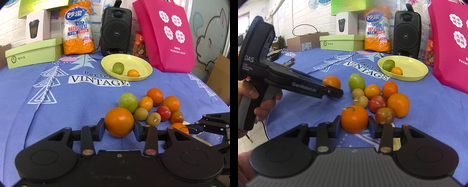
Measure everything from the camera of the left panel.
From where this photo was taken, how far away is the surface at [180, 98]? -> The z-distance from the camera to the surface at [180, 98] is 27.8 centimetres.
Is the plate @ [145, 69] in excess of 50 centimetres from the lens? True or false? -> False.
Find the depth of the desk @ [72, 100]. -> The desk @ [72, 100] has a depth from the camera of 20.9 centimetres.
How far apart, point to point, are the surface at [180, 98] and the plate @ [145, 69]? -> The straight-line distance between the surface at [180, 98] and the plate @ [145, 69] is 17.3 centimetres.
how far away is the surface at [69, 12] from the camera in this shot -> The photo places the surface at [69, 12] at a depth of 32.2 centimetres.
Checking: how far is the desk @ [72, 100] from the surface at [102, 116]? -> Going straight from the desk @ [72, 100] to the surface at [102, 116] covers 7.7 centimetres.
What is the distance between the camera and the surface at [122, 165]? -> The camera depth at the surface at [122, 165] is 4.9 centimetres.
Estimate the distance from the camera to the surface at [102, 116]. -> The distance between the lens and the surface at [102, 116] is 19.1 centimetres.
